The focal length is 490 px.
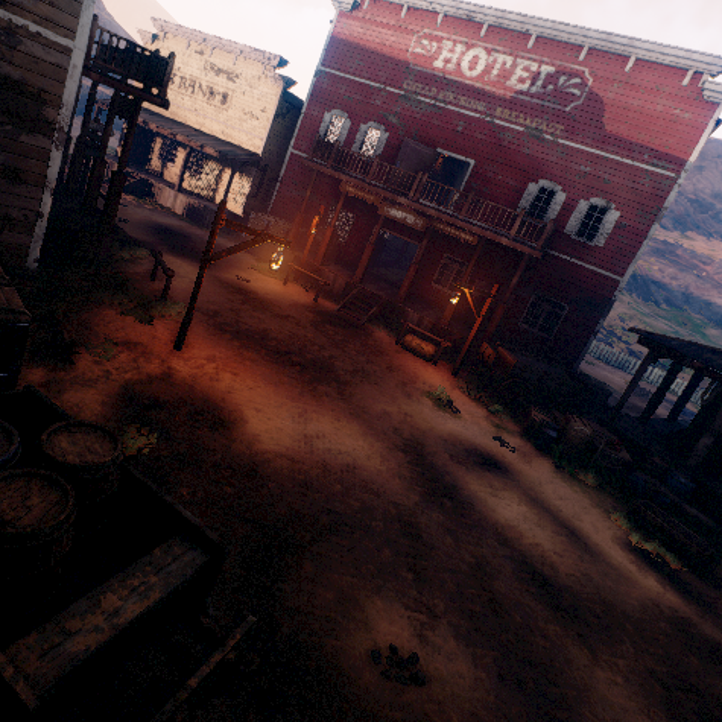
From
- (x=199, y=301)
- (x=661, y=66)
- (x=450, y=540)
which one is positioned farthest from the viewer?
(x=661, y=66)

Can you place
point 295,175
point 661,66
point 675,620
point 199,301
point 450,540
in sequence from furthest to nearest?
point 295,175 > point 661,66 > point 199,301 > point 675,620 > point 450,540

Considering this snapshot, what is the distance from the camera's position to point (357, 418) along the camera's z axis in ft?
36.1

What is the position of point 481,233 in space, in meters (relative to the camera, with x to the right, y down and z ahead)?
(4.25, -4.62, 17.29)

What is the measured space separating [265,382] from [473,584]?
18.5 ft

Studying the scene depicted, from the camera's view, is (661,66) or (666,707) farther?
(661,66)

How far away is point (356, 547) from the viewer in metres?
7.27

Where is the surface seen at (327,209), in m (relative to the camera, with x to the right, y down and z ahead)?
(-1.66, -7.42, 22.88)

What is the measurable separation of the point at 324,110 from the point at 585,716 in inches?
903

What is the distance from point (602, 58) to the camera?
57.9 ft

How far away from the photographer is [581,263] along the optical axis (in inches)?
757

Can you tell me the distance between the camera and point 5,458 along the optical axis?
3403 mm

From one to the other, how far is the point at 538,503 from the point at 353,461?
170 inches

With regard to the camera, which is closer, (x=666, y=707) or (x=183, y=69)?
(x=666, y=707)

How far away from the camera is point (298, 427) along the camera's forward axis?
9.58 metres

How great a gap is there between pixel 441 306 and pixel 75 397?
16481 mm

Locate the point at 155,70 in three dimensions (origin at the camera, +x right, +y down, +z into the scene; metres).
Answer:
(-5.21, -7.36, 11.33)

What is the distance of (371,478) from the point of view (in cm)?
907

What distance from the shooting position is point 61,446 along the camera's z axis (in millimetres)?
3768

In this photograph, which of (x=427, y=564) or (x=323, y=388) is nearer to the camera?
(x=427, y=564)

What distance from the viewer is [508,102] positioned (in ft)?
62.7

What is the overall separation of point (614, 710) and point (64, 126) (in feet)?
37.3

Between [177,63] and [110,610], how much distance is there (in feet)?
95.9
